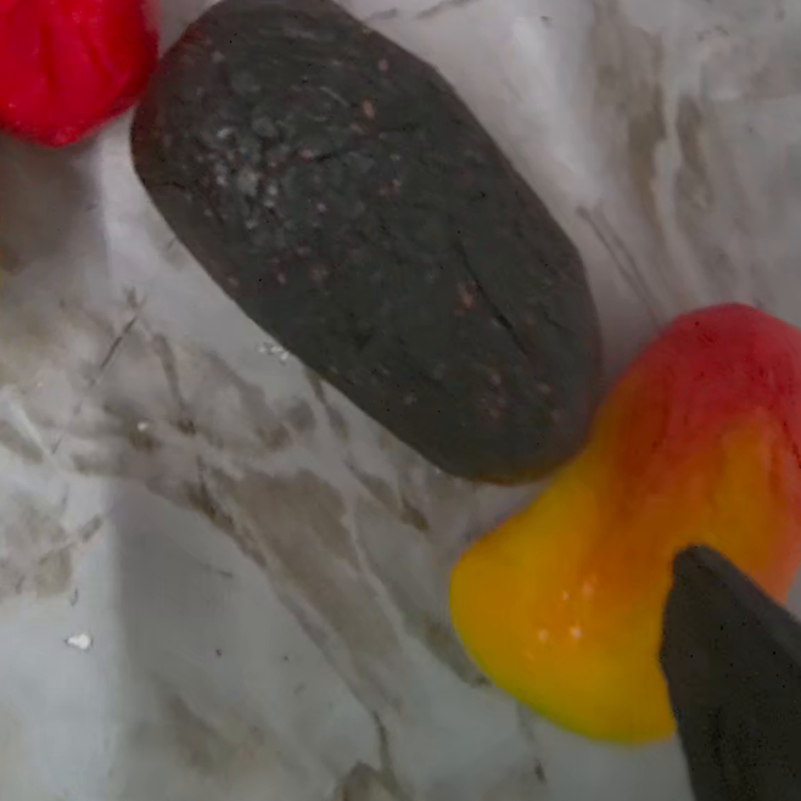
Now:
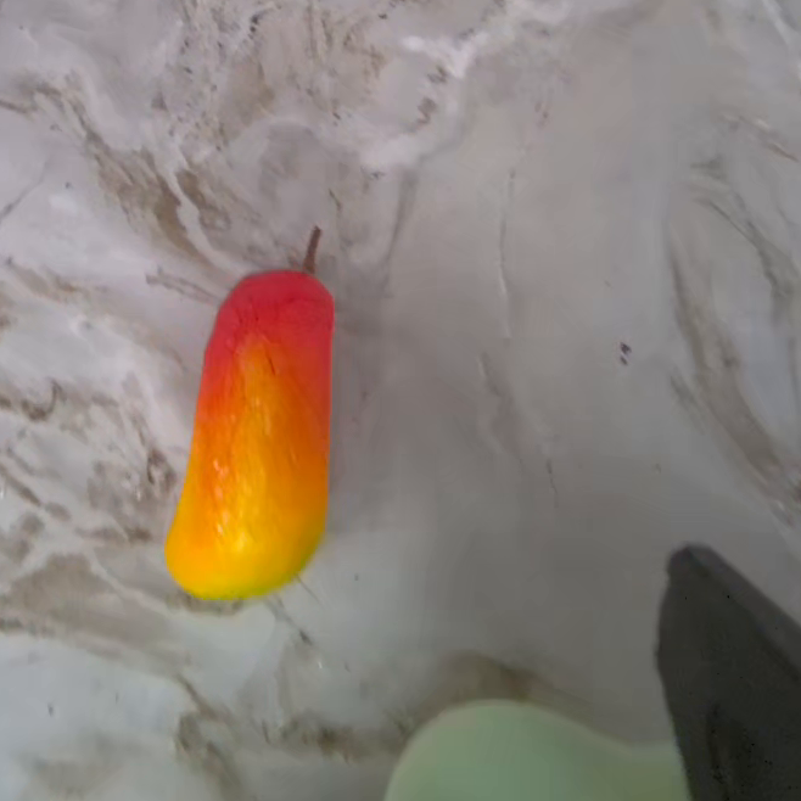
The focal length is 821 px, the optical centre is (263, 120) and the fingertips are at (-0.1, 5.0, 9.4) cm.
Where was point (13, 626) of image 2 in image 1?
[224, 523]
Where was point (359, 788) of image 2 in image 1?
out of view
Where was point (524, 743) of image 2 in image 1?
out of view
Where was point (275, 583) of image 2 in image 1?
[559, 718]
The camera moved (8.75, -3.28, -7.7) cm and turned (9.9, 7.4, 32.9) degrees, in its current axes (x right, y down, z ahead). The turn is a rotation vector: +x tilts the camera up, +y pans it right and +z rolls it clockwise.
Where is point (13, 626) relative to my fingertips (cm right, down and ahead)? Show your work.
In image 1: (224, 523)
Lens distortion: small
Without the rotation = (224, 523) rotated by (-9.9, -7.4, -32.9) degrees = (405, 689)
Shift in x = 405 - 13 = 392 px
Pixels from centre = 405 - 263 = 142 px
Depth = (focal length * move right - pixels from centre * move ahead) / shift = (821 * 8.75 - 142 * (-7.7)) / 392 = (7183.75 - (-1093.4)) / 392 = 8277.15 / 392 = 21.1 cm
Right of the camera ≈ -6.4 cm
Down from the camera ≈ 12.2 cm
Offset = (right, down, depth) - fingertips = (-6.4, 12.2, 21.1) - (-0.1, 5.0, 9.4) = (-6.3, 7.2, 11.7) cm
Between the fingers? no
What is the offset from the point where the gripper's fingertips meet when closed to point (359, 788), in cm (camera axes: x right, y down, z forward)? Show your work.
In image 1: out of view, so can't triangulate
Depth ≈ 21.8 cm
Right of the camera ≈ 2.6 cm
Down from the camera ≈ 16.6 cm
Offset = (right, down, depth) - fingertips = (2.6, 16.6, 21.8) - (-0.1, 5.0, 9.4) = (2.7, 11.6, 12.4) cm
Between the fingers? no
